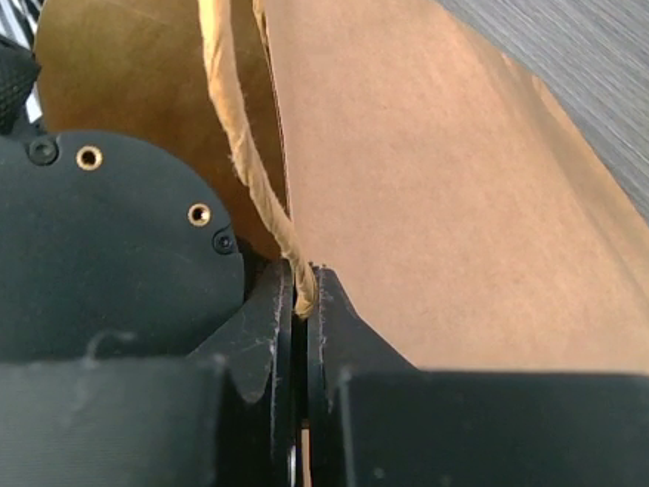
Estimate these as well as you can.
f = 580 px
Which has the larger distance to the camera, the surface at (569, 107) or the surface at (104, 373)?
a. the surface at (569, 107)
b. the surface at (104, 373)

a

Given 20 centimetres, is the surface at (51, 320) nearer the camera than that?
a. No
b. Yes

b

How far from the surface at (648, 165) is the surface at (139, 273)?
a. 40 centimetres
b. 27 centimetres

a

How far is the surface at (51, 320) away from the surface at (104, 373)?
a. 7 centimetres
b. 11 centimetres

a

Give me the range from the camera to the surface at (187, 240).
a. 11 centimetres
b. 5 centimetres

a

